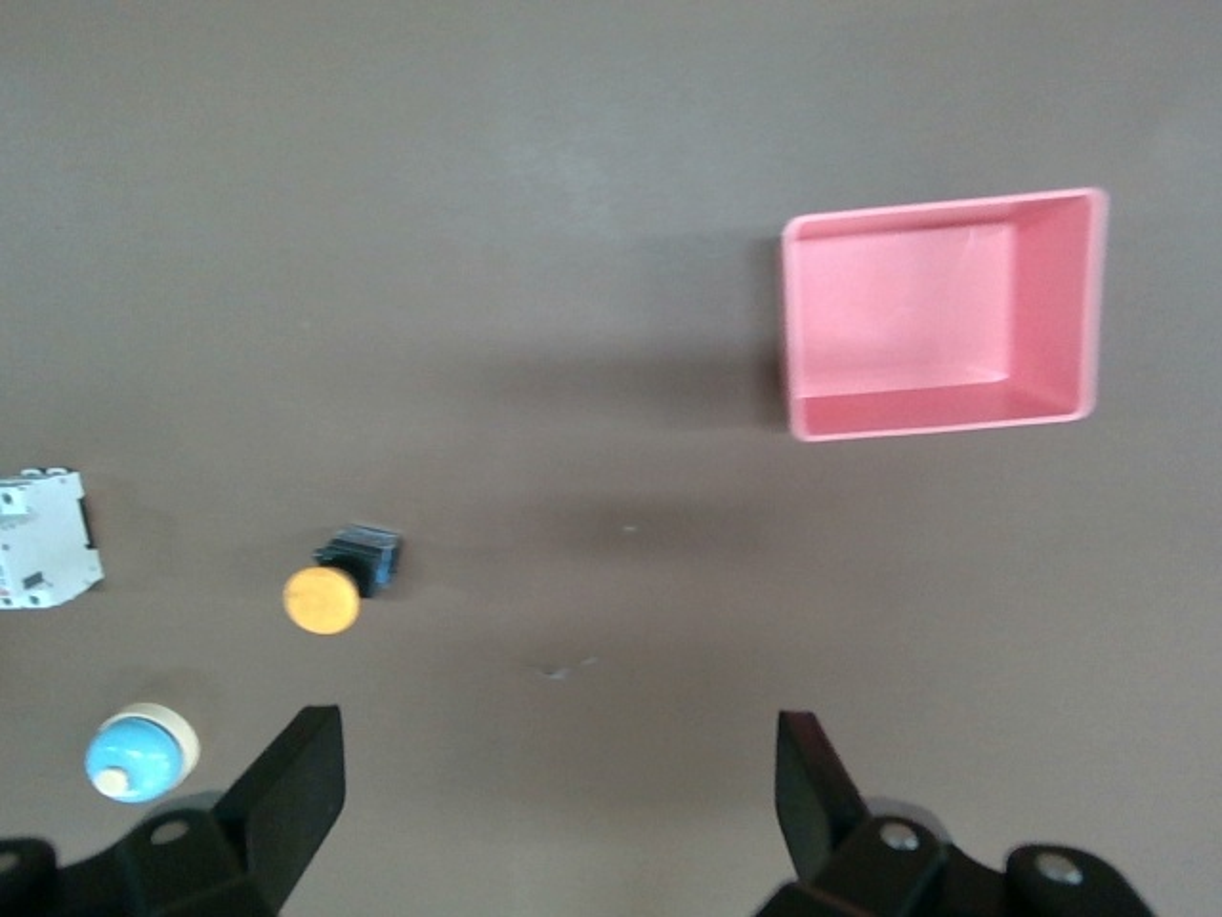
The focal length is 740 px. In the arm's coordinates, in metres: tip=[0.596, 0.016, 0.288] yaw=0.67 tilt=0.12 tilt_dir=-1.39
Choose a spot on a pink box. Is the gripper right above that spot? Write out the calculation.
Pink box: at (944, 316)
Spot straight below the gripper: (620, 454)
Error right in the image ≈ 0.185 m
Error up in the image ≈ 0.081 m
Image right, in the arm's axes = (cos(yaw), sin(yaw)) = (cos(0.67), sin(0.67)) = (0.784, 0.621)
Image up, in the arm's axes = (-sin(yaw), cos(yaw)) = (-0.621, 0.784)
Move = error right × image right + error up × image up = 0.185 × (0.784, 0.621) + 0.081 × (-0.621, 0.784) = (0.095, 0.178) m
New position = tip + move = (0.596, 0.016) + (0.095, 0.178) = (0.691, 0.194) m
Distance to move = √(0.095² + 0.178²) = 0.202 m
Lined up (within 0.02 m)? 0.202 ≥ 0.02, so no
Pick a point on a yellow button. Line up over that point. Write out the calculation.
Yellow button: at (319, 593)
Spot straight below the gripper: (620, 454)
Error right in the image ≈ -0.160 m
Error up in the image ≈ -0.061 m
Image right, in the arm's axes = (cos(yaw), sin(yaw)) = (cos(0.67), sin(0.67)) = (0.784, 0.621)
Image up, in the arm's axes = (-sin(yaw), cos(yaw)) = (-0.621, 0.784)
Move = error right × image right + error up × image up = -0.160 × (0.784, 0.621) + (-0.061) × (-0.621, 0.784) = (-0.088, -0.147) m
New position = tip + move = (0.596, 0.016) + (-0.088, -0.147) = (0.508, -0.131) m
Distance to move = √((-0.088)² + (-0.147)²) = 0.171 m
Lined up already (within 0.02 m)? 0.171 ≥ 0.02, so no
